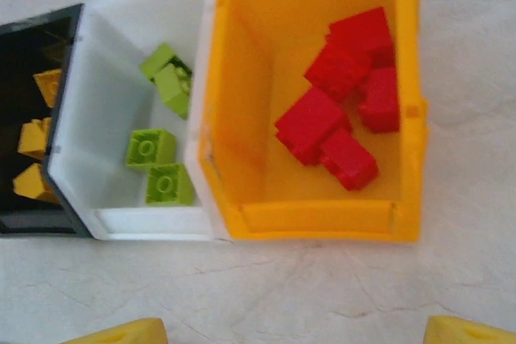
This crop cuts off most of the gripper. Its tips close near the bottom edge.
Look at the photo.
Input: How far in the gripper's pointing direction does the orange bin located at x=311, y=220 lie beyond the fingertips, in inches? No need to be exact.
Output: 5 inches
